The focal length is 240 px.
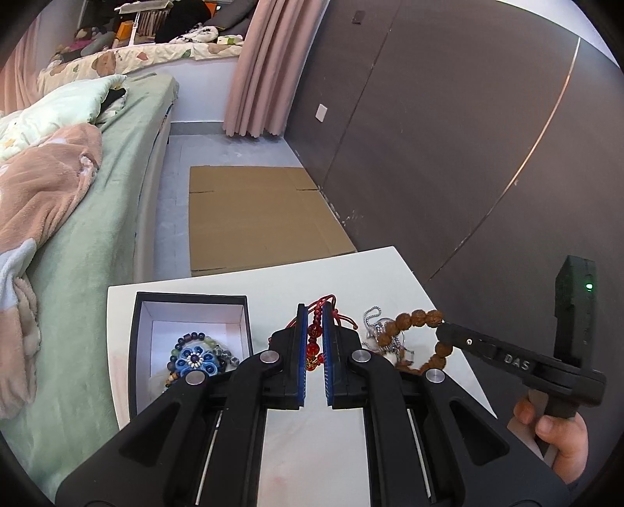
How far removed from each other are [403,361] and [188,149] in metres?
1.512

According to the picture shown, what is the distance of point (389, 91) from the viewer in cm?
76.6

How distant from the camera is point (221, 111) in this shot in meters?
1.355

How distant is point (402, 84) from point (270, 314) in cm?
91.8

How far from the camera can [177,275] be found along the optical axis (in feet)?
2.380

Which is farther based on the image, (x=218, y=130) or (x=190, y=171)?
(x=218, y=130)

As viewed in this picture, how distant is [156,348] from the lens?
0.192 meters

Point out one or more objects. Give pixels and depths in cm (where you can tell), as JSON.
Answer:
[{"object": "red bead-and-cord bracelet", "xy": [314, 335]}, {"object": "open black box", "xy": [191, 339], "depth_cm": 21.0}]

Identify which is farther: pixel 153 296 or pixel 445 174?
pixel 445 174

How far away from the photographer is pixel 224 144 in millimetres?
1378

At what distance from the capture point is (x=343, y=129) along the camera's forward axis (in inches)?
41.38

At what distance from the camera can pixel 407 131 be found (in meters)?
0.742

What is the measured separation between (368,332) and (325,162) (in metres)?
1.101

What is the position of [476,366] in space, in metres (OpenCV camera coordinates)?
(0.515, 0.362, 0.555)

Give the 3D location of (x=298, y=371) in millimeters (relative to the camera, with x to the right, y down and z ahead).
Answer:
(-5, 43, 76)

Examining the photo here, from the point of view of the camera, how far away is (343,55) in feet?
3.091

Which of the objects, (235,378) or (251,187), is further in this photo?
(251,187)

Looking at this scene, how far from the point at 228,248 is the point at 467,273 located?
2.709 ft
